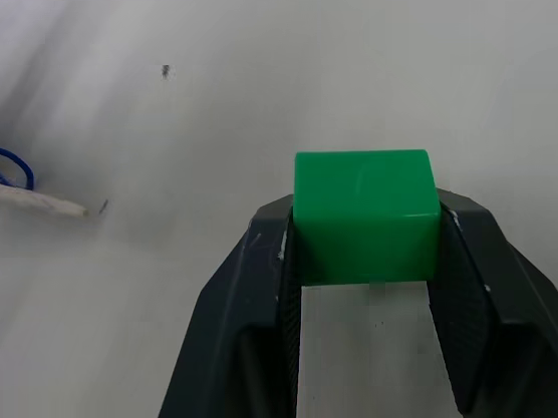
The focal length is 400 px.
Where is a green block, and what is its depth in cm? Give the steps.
Pixel: (366, 206)
Edges: (293, 219), (439, 216)
Apparent size = sqrt((439 - 293)^2 + (219 - 216)^2) = 146 px
Actual size: about 2.8 cm
Depth = focal length * actual size / apparent size = 400 * 2.8 / 146 = 7.7 cm
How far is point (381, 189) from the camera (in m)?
0.08
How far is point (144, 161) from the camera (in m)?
0.15
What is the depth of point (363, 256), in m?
0.08
